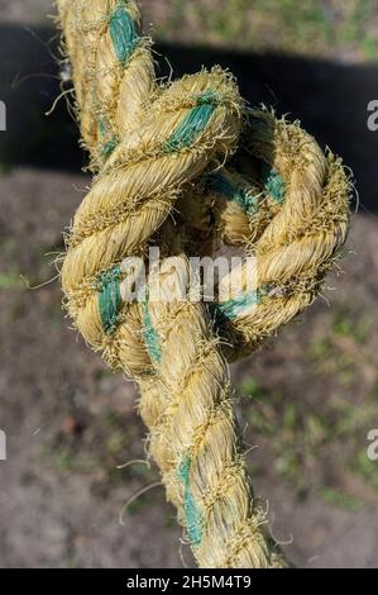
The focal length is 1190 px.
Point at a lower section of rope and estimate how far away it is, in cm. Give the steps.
Position in the image: (204, 446)
Edges: (166, 306), (234, 567)
Size in pixels = √((234 - 166)² + (567 - 306)²) = 270 px
True size ≈ 10.5 cm
Depth = focal length · true size / size in pixels = 1190 · 10.5 / 270 = 46.3 cm
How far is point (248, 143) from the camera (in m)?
0.492
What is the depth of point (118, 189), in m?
0.459
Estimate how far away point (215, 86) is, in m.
0.470
